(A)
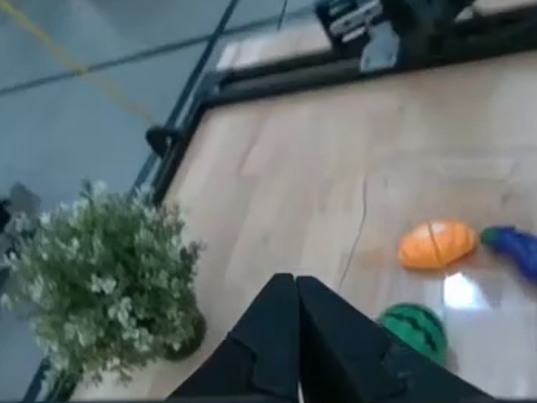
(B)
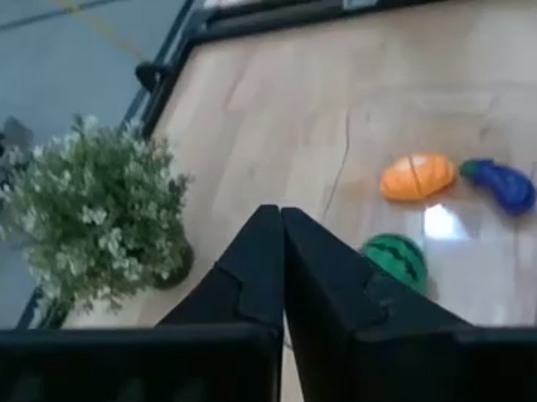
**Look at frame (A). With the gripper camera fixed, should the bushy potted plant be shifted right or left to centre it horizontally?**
right

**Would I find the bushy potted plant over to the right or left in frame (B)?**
left

